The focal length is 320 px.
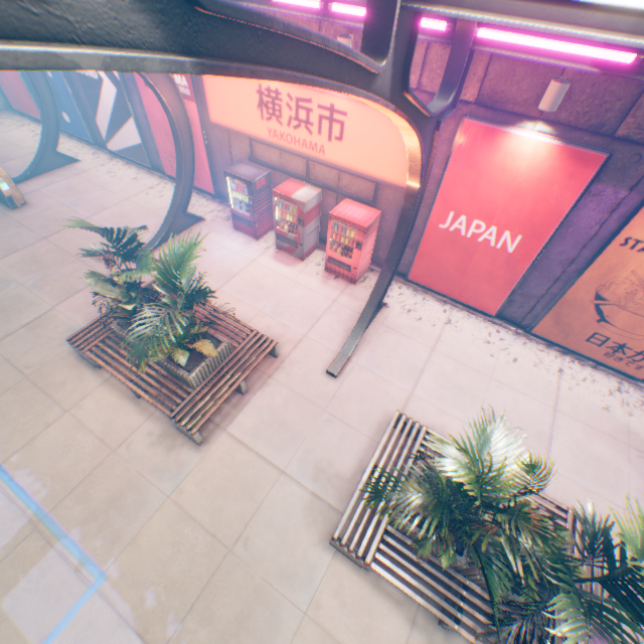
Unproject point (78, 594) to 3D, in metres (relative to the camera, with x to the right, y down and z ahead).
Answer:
(-3.77, 4.22, 4.99)

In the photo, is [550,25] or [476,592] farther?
[476,592]

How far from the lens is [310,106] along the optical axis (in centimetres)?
780

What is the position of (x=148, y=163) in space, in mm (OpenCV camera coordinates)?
(-7012, -6402, 13008)

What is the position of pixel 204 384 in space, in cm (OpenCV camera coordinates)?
(-245, 131, 673)

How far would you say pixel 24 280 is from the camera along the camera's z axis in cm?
912

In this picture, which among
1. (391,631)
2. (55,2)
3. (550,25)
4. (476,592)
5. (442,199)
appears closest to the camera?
(55,2)

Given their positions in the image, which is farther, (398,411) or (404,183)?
(404,183)

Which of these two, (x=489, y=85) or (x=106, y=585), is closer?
(x=106, y=585)

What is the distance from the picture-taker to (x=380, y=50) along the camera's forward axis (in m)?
2.94

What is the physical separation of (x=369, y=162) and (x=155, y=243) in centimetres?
700

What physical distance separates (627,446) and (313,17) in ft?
35.7

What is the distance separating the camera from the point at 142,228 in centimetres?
735

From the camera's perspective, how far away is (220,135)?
1026cm

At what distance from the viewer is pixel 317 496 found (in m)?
6.06

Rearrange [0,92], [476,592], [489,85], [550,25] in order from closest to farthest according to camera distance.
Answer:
1. [550,25]
2. [476,592]
3. [489,85]
4. [0,92]

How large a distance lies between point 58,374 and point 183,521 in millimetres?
4549

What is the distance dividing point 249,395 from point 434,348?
484cm

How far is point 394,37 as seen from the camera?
304cm

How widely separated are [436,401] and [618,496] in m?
3.77

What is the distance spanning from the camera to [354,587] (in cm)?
525

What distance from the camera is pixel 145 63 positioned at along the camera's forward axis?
1285 mm

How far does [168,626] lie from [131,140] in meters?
15.0
